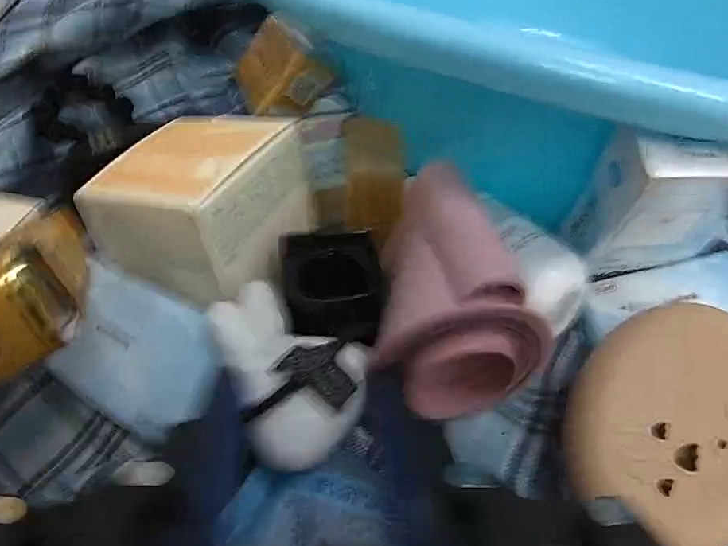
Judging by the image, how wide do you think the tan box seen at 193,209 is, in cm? Around 7.4 cm.
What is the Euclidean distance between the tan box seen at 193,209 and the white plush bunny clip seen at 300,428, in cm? Around 6.4 cm.
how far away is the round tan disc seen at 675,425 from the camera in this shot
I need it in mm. Around 104 mm.
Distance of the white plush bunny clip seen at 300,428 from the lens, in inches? Around 4.4 in.
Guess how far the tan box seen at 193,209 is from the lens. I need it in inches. Around 5.1 in.
